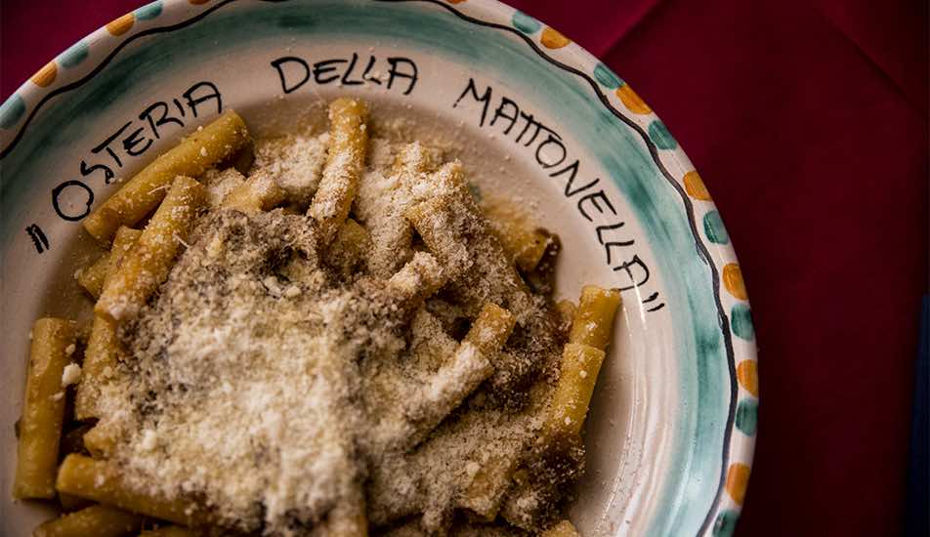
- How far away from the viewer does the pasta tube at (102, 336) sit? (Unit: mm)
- 365 mm.
